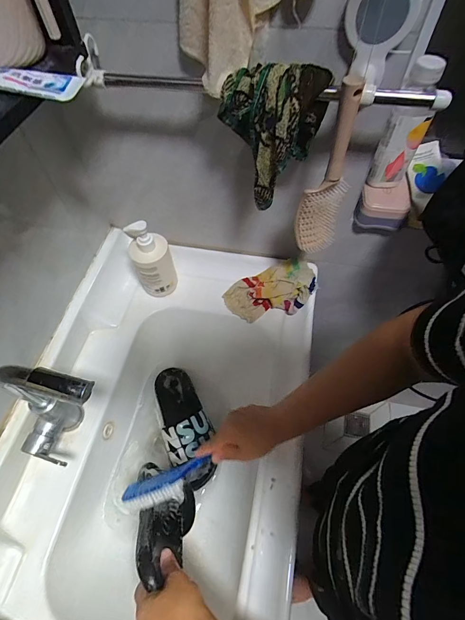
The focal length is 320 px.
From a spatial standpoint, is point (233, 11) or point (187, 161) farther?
point (187, 161)

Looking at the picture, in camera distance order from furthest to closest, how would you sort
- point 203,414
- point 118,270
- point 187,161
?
point 118,270
point 203,414
point 187,161

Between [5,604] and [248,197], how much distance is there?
740 millimetres

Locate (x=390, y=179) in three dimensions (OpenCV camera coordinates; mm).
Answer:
(276, -227, 564)

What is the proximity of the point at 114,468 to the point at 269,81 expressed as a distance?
2.301ft

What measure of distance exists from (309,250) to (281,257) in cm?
17.6

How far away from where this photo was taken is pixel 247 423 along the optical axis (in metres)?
0.455

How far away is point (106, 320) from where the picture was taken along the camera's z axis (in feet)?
2.269

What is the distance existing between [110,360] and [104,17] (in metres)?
0.543

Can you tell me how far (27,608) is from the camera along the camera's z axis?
46.6cm

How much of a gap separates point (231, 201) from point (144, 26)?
285 millimetres

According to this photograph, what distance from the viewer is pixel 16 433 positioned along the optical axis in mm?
531

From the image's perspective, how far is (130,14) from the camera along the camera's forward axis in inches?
16.32

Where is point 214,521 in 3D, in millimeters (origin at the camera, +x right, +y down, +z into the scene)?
(-33, 384, 588)

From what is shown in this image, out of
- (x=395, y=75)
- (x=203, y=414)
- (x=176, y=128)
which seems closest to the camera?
(x=395, y=75)

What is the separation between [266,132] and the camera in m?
0.394

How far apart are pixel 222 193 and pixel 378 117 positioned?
0.281 meters

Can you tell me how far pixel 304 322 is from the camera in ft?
2.178

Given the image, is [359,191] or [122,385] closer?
[359,191]

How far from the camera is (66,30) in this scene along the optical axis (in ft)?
1.210

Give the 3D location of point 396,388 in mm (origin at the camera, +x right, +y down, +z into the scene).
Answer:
(213, 102, 421)

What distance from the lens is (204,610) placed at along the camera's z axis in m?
0.361

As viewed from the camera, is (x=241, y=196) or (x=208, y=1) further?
(x=241, y=196)
